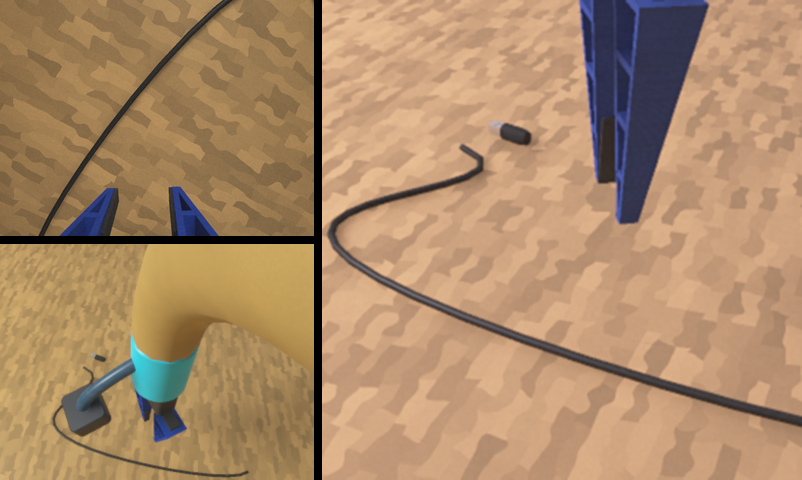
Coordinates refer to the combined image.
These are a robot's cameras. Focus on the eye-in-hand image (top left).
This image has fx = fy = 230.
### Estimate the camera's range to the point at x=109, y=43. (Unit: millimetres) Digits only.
189

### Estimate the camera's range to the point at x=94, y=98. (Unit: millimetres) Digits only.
199

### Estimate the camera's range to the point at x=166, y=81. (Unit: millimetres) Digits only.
197

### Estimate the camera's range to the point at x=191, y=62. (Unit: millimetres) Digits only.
194

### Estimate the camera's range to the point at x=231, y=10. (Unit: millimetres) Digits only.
185

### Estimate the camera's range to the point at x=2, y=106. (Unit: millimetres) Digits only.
199

